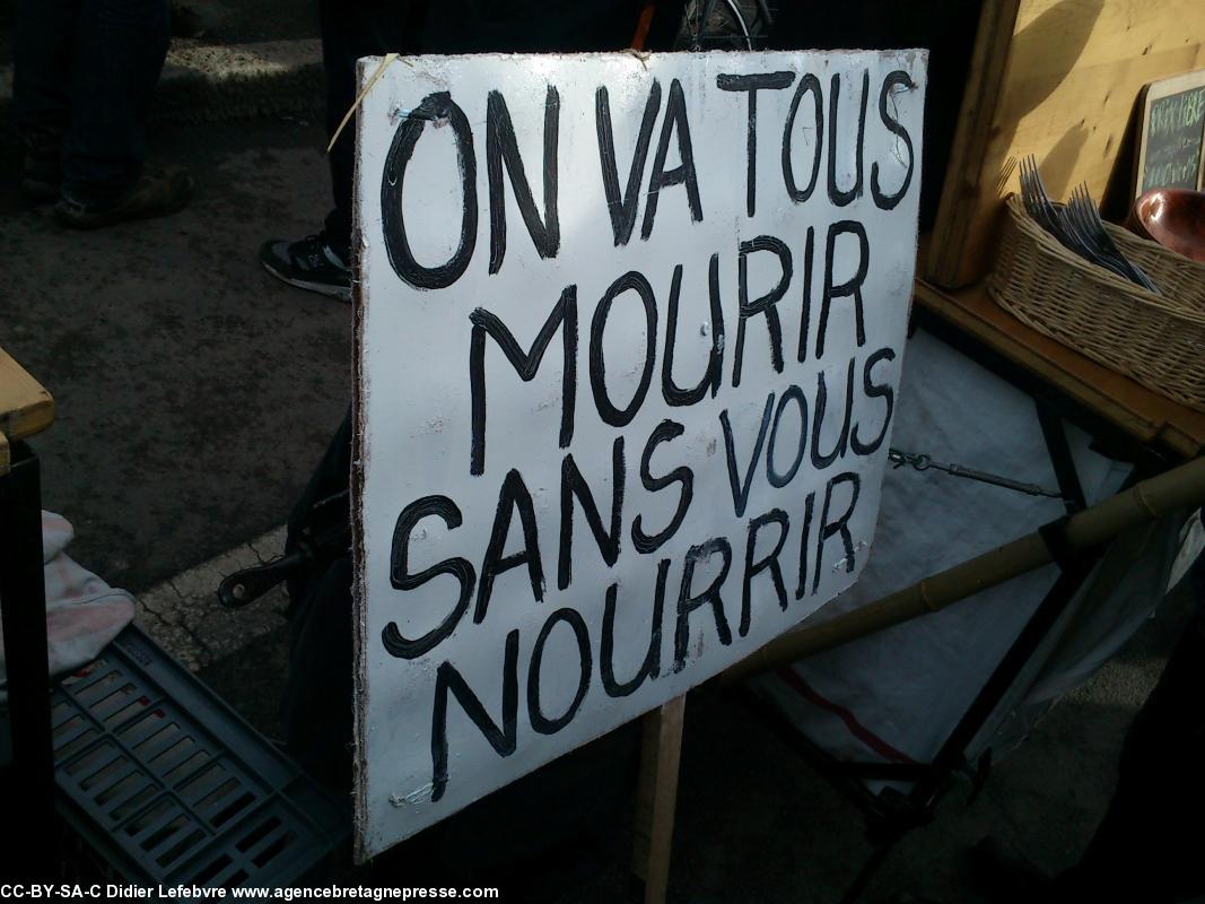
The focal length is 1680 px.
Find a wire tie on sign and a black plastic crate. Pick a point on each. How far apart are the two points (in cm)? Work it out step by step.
Wire tie on sign: at (361, 96), depth ≈ 135.5 cm
Black plastic crate: at (183, 780), depth ≈ 186.2 cm
Difference across the image ≈ 70.5 cm
Depth difference = 186.2 − 135.5 = 50.7 cm
Distance = √(difference across the image² + depth difference²) = √(70.5² + 50.7²) = 86.8 cm
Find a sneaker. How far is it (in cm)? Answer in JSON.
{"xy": [131, 201], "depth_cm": 336.7}
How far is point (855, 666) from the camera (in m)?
2.370
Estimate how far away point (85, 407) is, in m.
2.844
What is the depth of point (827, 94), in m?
1.711
